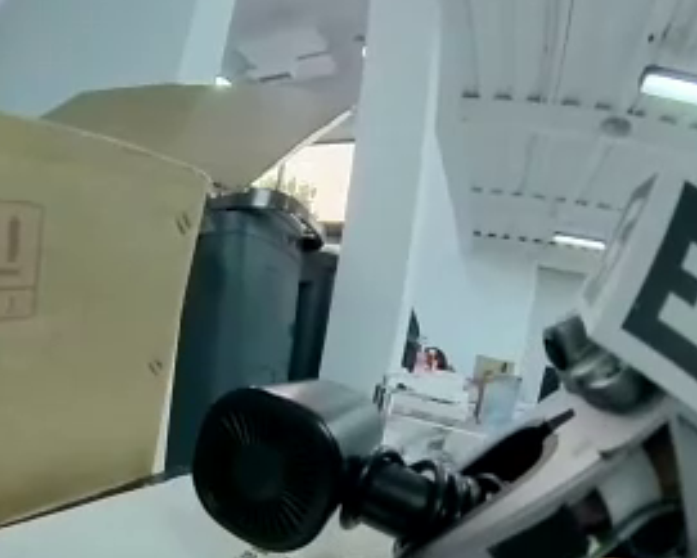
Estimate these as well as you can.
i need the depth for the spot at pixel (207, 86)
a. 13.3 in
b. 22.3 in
b. 22.3 in
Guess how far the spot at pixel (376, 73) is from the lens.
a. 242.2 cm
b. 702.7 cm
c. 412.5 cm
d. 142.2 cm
d. 142.2 cm
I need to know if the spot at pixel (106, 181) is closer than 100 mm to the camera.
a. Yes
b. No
b. No
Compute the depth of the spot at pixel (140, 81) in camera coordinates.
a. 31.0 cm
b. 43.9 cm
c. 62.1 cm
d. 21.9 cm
c. 62.1 cm
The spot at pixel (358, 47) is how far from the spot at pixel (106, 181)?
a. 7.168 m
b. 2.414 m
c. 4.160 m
c. 4.160 m
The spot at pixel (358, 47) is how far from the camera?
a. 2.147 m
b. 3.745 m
b. 3.745 m
